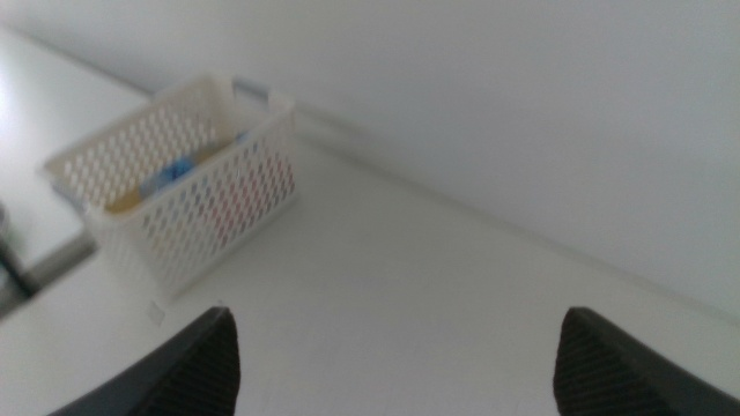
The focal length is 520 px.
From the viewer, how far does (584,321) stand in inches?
4.17

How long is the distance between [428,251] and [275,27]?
365mm

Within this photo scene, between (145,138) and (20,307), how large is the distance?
257mm

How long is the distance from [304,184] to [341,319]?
10.31 inches

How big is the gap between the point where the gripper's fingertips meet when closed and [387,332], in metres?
0.462

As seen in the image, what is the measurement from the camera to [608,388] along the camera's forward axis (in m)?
0.095

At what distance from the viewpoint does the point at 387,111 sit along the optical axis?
672mm

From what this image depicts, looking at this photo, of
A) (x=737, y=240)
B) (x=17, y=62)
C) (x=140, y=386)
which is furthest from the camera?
(x=17, y=62)

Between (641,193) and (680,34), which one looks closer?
(680,34)

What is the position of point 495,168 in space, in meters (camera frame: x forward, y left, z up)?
(0.617, -0.157, 0.050)

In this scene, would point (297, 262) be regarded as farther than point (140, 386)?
Yes

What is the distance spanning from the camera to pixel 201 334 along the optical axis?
0.101 metres

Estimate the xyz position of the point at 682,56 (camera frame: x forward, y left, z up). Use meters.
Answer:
(0.429, -0.262, 0.127)

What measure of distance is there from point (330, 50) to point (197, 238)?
0.949 feet

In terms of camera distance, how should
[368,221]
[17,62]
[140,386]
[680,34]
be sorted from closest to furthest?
[140,386] → [680,34] → [368,221] → [17,62]

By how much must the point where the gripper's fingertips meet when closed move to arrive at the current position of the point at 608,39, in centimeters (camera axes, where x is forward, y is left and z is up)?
(33.8, -20.7, 18.1)

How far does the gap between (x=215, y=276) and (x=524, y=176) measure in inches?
15.39

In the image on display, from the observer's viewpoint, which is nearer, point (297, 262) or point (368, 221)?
point (297, 262)

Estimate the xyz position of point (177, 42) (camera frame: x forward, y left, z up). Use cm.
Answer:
(88.7, 31.3, 28.5)

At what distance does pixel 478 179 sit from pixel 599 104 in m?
0.181

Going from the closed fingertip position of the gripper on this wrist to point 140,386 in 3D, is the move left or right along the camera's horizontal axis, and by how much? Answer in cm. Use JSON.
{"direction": "left", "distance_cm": 4.2}

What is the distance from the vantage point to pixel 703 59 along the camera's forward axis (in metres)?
0.420

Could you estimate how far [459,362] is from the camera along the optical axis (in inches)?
21.08

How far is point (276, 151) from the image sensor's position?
2.185 ft

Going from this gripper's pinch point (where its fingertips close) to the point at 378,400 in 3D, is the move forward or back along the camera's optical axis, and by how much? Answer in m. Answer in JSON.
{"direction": "forward", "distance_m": 0.390}

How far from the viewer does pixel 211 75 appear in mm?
724

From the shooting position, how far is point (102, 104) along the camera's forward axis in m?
1.007
